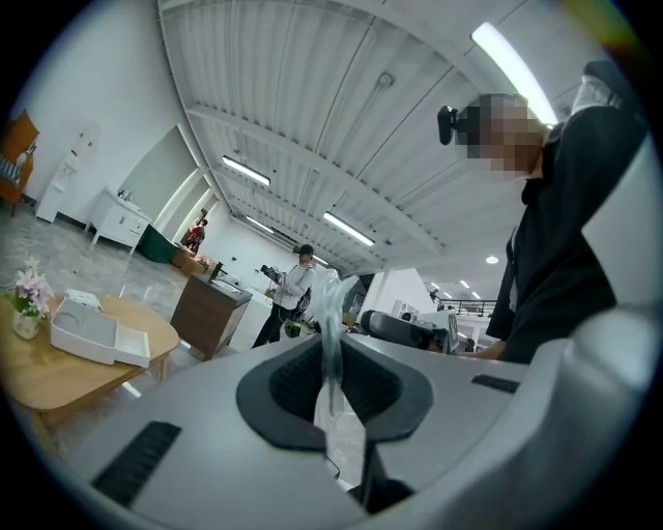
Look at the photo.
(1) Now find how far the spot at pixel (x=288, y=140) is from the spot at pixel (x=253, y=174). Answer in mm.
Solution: approx. 1092 mm
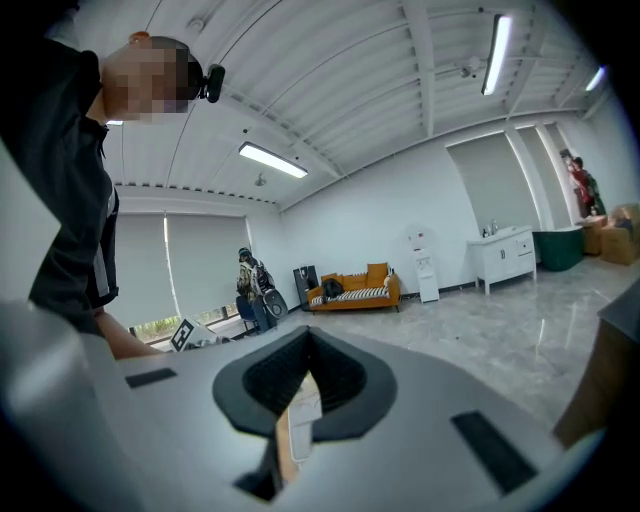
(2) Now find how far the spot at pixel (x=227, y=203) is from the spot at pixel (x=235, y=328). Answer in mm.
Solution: approx. 2621 mm
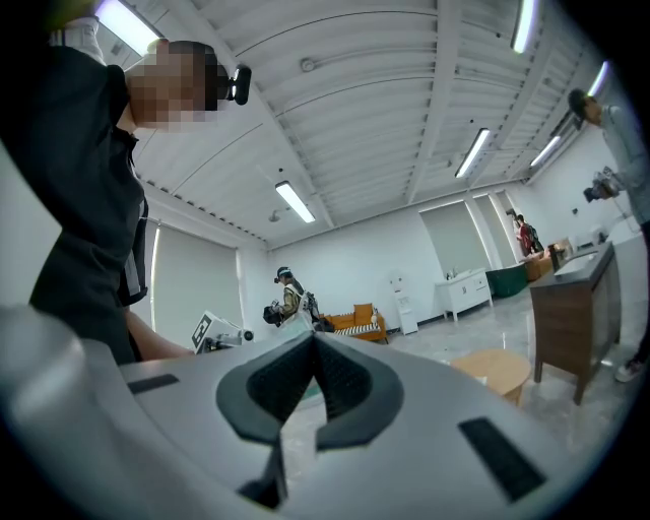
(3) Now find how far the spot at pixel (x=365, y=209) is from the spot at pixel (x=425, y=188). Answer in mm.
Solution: approx. 1573 mm
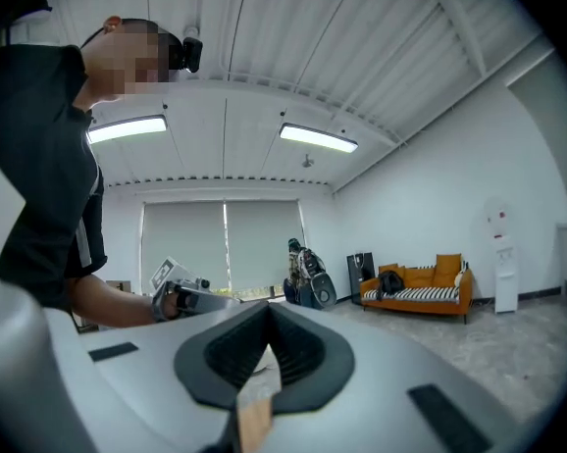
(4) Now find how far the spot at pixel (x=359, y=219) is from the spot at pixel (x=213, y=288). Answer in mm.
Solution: approx. 3503 mm
